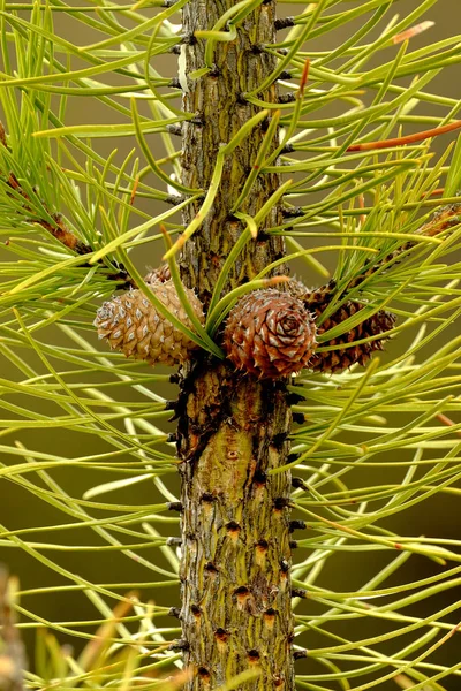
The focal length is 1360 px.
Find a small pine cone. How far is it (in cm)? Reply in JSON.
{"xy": [148, 325], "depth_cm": 51.8}
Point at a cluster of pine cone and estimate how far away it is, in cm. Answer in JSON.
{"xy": [247, 328], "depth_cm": 50.6}
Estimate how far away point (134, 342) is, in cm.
51.8
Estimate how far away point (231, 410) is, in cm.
53.3
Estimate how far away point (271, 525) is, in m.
0.539
